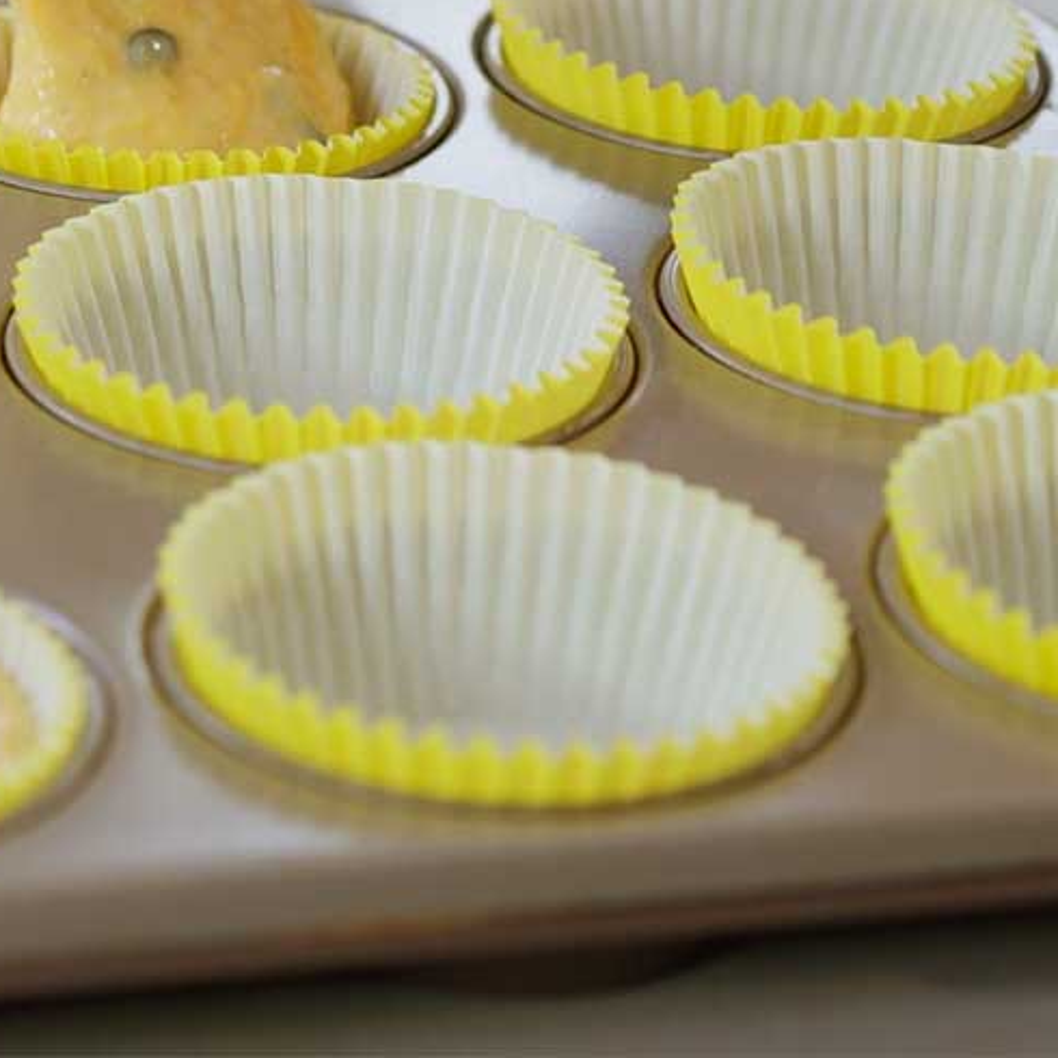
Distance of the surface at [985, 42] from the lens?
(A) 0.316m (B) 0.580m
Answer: (B) 0.580m
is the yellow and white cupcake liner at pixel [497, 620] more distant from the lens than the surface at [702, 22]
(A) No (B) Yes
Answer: (A) No
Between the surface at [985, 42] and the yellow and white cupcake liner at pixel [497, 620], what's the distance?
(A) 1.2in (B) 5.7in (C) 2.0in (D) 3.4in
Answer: (B) 5.7in
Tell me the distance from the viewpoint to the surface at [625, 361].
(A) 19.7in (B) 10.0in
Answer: (A) 19.7in
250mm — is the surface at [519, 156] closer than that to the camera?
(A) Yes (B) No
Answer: (B) No
